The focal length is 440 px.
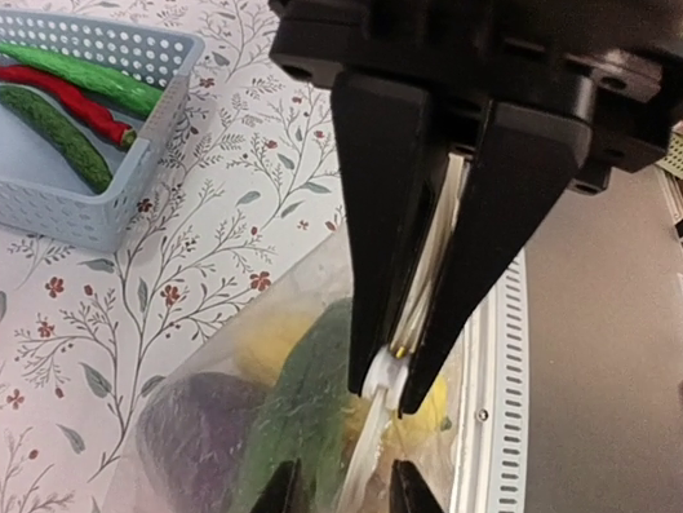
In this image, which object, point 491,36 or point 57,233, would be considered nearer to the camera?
point 491,36

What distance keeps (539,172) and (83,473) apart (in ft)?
1.02

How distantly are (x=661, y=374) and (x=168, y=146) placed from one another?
61.9 cm

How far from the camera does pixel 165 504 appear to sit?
0.804ft

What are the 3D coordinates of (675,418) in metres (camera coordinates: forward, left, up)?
(0.407, -0.410, -0.199)

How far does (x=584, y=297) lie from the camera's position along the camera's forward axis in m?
0.45

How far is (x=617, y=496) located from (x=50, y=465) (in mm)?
495

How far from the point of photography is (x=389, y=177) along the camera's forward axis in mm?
89

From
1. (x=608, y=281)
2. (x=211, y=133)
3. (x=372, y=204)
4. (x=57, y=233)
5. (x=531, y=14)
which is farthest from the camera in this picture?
(x=608, y=281)

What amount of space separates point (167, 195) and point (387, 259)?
32.0cm

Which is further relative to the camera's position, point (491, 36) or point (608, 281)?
point (608, 281)

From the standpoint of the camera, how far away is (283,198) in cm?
40.0

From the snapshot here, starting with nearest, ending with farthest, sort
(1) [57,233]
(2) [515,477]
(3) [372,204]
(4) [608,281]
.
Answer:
(3) [372,204] → (1) [57,233] → (2) [515,477] → (4) [608,281]

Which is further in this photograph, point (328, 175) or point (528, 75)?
point (328, 175)

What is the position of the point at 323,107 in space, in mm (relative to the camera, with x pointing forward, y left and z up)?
(481, 21, 169)

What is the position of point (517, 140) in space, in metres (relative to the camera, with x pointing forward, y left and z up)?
(0.075, -0.032, 0.021)

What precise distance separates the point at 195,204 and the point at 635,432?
0.51 metres

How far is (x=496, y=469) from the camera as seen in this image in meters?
0.32

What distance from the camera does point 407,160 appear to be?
87mm

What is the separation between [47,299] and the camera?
0.944 ft

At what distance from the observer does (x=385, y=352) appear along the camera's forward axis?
106mm

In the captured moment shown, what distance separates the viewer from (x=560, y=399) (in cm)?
37.5

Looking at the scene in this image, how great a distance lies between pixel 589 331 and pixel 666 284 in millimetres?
229
